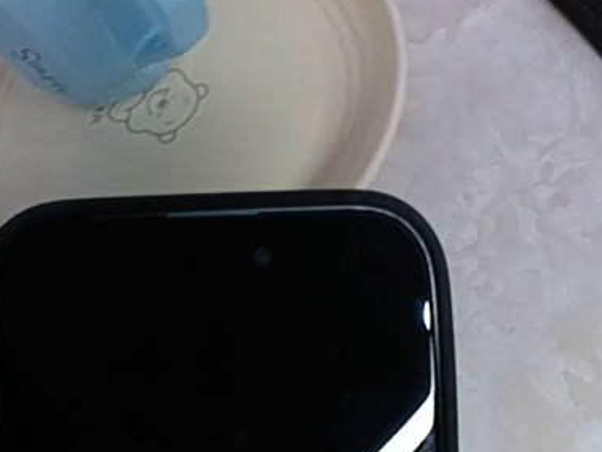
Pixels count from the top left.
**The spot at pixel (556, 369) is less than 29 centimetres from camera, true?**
yes

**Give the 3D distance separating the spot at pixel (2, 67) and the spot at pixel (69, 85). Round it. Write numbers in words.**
seven centimetres

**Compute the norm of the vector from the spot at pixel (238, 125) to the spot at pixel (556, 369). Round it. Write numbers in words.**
fifteen centimetres

